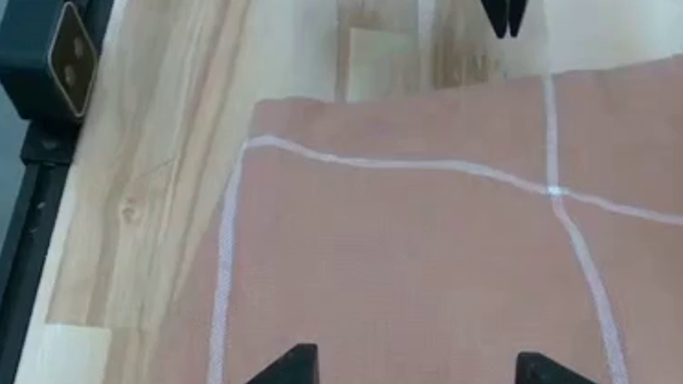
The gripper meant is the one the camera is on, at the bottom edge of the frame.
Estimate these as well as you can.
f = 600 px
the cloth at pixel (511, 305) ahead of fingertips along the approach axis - 18.7 cm
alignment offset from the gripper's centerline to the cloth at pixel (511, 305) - 6.6 cm to the right, 6.9 cm down
